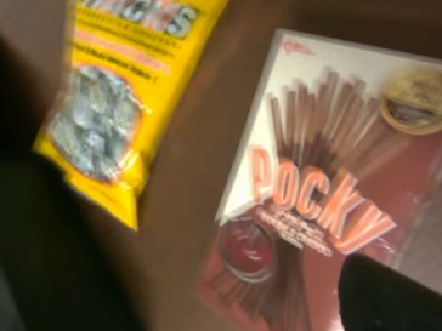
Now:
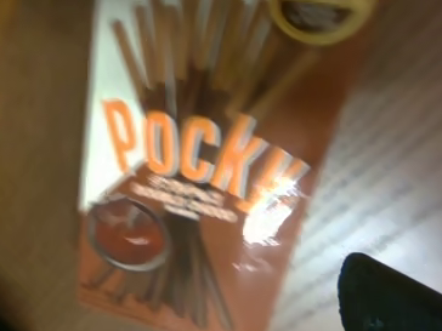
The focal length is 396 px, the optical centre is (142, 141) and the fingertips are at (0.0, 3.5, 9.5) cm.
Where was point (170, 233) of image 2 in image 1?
[278, 255]
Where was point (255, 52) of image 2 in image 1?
[363, 131]
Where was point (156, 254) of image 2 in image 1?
[264, 269]
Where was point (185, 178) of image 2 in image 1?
[298, 213]
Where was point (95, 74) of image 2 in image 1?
[250, 128]
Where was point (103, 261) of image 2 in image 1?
[224, 266]
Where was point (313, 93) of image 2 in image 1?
[404, 168]
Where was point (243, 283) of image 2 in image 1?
[328, 313]
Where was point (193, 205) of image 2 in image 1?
[300, 236]
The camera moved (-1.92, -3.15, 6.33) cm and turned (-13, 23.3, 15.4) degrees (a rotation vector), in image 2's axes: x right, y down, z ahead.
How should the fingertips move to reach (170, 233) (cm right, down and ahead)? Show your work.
In image 1: (278, 255)
Lens distortion: small
With the camera's turn undone = (278, 255) rotated by (13, -23.3, -15.4) degrees = (123, 143)
Disparity in y = 143 - 233 = -90 px
Pixels from centre = 143 - 141 = 2 px
Depth = (focal length * move down - pixels from centre * move ahead) / disparity = (396 * (-3.15) - 2 * 6.33) / (-90) = (-1247.4 - 12.66) / (-90) = -1260.06 / (-90) = 14.0 cm
Right of the camera = (x - centre x) * depth / focal length = (170 - 142) * 14.0 / 396 = 1.0 cm
Down from the camera = (y - centre y) * depth / focal length = (233 - 141) * 14.0 / 396 = 3.3 cm
Offset = (right, down, depth) - fingertips = (1.0, 3.3, 14.0) - (0.0, 3.5, 9.5) = (1.0, -0.2, 4.5) cm
Between the fingers? no
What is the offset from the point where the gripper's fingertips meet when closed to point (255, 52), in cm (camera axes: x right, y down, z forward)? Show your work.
In image 1: (363, 131)
Lens distortion: small
With the camera's turn undone = (363, 131) rotated by (13, -23.3, -15.4) degrees = (168, 12)
Disparity in x = 168 - 255 = -87 px
Pixels from centre = 168 - 142 = 26 px
Depth = (focal length * move right - pixels from centre * move ahead) / disparity = (396 * (-1.92) - 26 * 6.33) / (-87) = (-760.32 - 164.58) / (-87) = -924.9 / (-87) = 10.6 cm
Right of the camera = (x - centre x) * depth / focal length = (255 - 142) * 10.6 / 396 = 3.0 cm
Down from the camera = (y - centre y) * depth / focal length = (52 - 141) * 10.6 / 396 = -2.4 cm
Offset = (right, down, depth) - fingertips = (3.0, -2.4, 10.6) - (0.0, 3.5, 9.5) = (3.0, -5.9, 1.1) cm
Between the fingers? no
